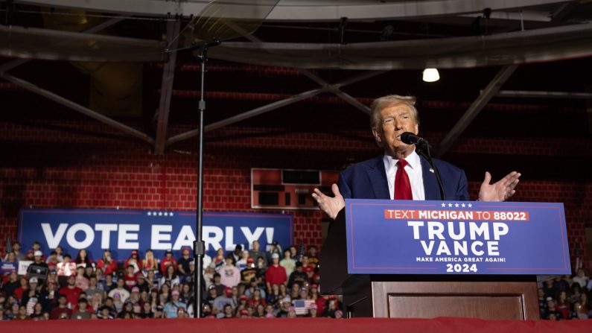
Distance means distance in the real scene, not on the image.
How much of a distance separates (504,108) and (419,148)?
517 inches

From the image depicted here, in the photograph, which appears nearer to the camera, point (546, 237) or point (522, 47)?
point (546, 237)

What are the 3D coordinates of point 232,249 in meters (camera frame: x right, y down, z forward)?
(-1.20, 1.58, 13.38)

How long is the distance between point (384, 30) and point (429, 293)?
29.6ft

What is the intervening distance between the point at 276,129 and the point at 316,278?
3.56 metres

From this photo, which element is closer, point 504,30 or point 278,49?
point 278,49

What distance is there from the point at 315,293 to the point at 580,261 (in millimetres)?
5944

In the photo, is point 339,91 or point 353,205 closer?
point 353,205

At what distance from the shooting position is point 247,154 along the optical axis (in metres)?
14.4

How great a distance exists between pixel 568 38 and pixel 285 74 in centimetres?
643

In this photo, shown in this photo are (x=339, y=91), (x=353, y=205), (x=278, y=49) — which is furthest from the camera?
(x=339, y=91)

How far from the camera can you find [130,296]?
11.5 meters

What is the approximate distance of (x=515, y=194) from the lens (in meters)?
14.9

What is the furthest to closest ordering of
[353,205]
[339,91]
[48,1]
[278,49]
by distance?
[339,91] → [278,49] → [48,1] → [353,205]

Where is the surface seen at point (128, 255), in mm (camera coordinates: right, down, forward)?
(-3080, 1629, 13000)

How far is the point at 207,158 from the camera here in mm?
14281

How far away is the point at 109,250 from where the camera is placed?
41.9ft

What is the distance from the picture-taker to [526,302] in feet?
8.15

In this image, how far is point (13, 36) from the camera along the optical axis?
903cm

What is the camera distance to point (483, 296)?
246 cm

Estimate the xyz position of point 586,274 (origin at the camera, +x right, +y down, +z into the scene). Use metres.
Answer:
(5.88, 2.19, 14.31)

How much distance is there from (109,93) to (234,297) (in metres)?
4.48

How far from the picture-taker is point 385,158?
3.32m
